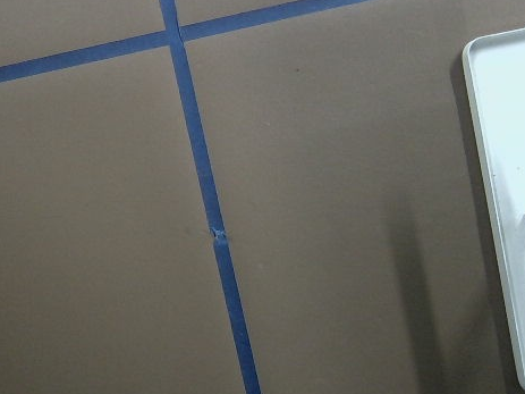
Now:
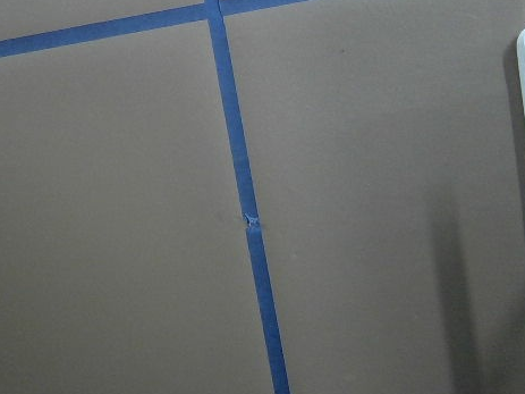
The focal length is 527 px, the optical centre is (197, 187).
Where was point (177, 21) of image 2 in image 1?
[140, 47]
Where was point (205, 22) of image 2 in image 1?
[167, 47]
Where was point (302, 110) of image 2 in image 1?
[261, 127]
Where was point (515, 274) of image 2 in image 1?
[473, 276]
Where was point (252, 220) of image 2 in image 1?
[218, 233]
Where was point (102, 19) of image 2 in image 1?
[69, 49]
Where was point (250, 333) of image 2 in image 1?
[220, 341]
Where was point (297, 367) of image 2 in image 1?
[268, 373]
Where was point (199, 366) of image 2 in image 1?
[173, 375]
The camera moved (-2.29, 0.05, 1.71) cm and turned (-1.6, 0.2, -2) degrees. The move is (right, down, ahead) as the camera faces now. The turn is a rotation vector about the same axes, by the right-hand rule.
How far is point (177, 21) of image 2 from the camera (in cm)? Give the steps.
In image 1: (140, 47)
Lens distortion: small
With the camera's turn undone = (140, 47) rotated by (1.6, -0.2, 2) degrees = (143, 29)
Shift in x = 143 - 177 = -34 px
Pixels from centre = 143 - 197 = -54 px
Depth = (focal length * move right - pixels from centre * move ahead) / shift = (527 * (-2.29) - (-54) * 1.71) / (-34) = (-1206.83 - (-92.34)) / (-34) = -1114.49 / (-34) = 32.8 cm
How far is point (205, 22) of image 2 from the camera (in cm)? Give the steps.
In image 1: (167, 47)
Lens distortion: small
With the camera's turn undone = (167, 47) rotated by (1.6, -0.2, 2) degrees = (170, 30)
Shift in x = 170 - 205 = -35 px
Pixels from centre = 170 - 197 = -27 px
Depth = (focal length * move right - pixels from centre * move ahead) / shift = (527 * (-2.29) - (-27) * 1.71) / (-35) = (-1206.83 - (-46.17)) / (-35) = -1160.66 / (-35) = 33.2 cm
